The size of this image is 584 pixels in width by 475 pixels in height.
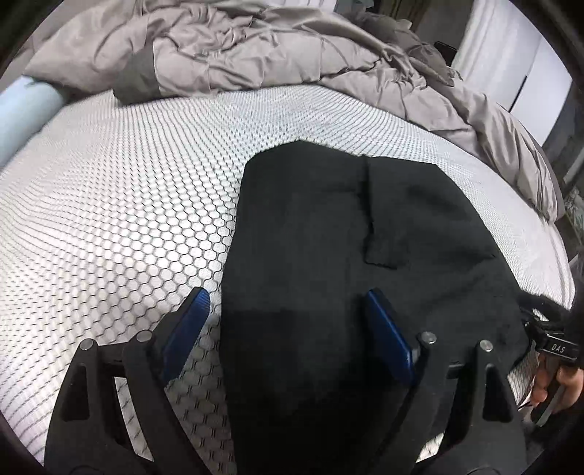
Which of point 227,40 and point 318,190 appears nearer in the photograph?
point 318,190

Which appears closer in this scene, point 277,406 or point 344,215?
point 277,406

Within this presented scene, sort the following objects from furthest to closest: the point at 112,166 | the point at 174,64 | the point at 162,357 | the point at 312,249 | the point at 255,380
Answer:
the point at 174,64 > the point at 112,166 > the point at 312,249 > the point at 255,380 > the point at 162,357

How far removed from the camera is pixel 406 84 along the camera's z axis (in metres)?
0.474

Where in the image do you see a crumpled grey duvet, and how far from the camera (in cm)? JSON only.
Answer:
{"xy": [256, 48], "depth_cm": 41.7}

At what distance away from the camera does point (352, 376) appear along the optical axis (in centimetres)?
9.4

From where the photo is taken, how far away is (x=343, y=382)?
92 mm

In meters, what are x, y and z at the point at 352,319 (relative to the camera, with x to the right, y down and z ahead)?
(0.037, 0.048, 0.112)

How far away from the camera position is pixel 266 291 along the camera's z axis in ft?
0.388

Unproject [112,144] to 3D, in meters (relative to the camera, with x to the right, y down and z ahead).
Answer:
(-0.222, -0.112, 0.213)

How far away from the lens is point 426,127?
0.475 meters

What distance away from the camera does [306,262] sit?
0.424 ft

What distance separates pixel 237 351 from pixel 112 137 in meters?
0.310

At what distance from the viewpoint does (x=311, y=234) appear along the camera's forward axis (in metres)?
0.139

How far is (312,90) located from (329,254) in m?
0.482

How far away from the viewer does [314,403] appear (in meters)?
0.085

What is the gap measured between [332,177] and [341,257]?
0.211 ft

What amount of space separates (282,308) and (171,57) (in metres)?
0.496

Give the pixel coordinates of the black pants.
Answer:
(347, 256)

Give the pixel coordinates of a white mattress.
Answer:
(128, 205)
